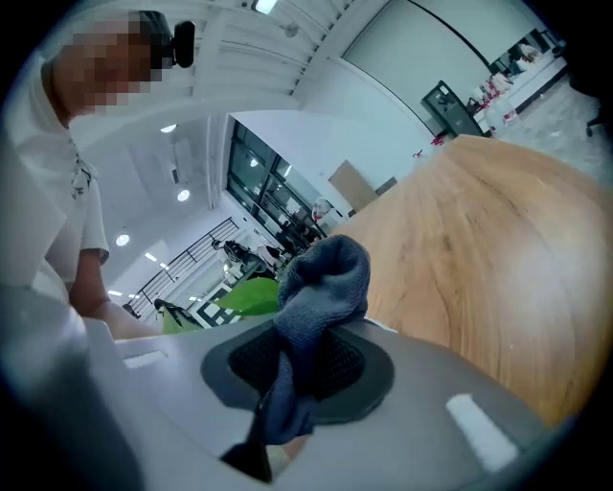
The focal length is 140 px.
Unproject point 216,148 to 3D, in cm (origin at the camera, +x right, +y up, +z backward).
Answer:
(-314.6, 341.3, -422.2)

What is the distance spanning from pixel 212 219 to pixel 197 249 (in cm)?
172.5

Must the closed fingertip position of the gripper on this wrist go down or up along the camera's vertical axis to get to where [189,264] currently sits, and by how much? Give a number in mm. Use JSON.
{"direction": "down", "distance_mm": 949}

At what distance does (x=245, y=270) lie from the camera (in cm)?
161.0

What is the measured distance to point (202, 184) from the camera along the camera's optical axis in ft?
18.616

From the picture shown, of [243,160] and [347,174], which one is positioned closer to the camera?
[347,174]

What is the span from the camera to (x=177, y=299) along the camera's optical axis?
4.875 m

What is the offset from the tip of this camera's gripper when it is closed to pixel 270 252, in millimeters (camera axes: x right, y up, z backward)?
(-1378, -391, -5824)

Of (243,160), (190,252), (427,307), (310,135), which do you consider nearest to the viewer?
(427,307)

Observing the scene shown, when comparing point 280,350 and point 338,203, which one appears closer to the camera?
point 280,350

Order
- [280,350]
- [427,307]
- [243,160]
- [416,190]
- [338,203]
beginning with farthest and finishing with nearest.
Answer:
[243,160]
[338,203]
[416,190]
[427,307]
[280,350]

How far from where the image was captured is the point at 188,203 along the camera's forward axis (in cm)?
559.9

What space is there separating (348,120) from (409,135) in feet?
3.652

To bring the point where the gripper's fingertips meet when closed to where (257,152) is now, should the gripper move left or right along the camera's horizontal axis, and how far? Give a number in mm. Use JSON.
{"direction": "left", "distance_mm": 1520}

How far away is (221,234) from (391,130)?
7429 millimetres

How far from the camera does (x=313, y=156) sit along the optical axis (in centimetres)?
296.4

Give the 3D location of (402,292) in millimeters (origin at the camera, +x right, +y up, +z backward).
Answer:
(166, -85, -206)

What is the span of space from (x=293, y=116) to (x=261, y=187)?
2.777 m

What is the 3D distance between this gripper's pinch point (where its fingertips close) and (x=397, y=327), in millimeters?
170

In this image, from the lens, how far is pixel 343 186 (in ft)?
9.701

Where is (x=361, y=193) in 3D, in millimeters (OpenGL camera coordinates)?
(1204, 1015, -2789)

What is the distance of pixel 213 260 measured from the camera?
238.07 inches

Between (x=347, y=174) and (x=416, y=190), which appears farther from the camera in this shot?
(x=347, y=174)

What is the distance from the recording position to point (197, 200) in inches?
236.99

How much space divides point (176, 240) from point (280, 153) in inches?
239.28

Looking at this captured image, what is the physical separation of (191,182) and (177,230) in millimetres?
2379

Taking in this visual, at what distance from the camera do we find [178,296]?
487.2cm
